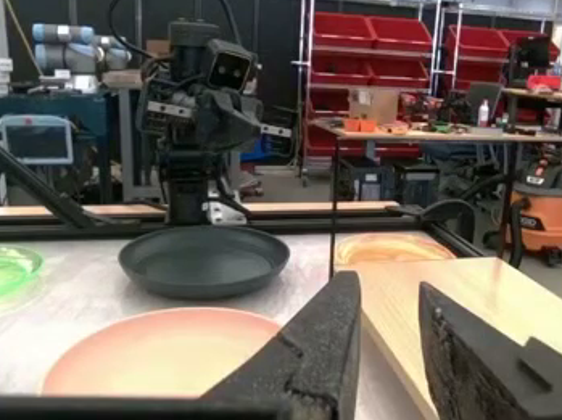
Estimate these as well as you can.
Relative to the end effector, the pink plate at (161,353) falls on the left.
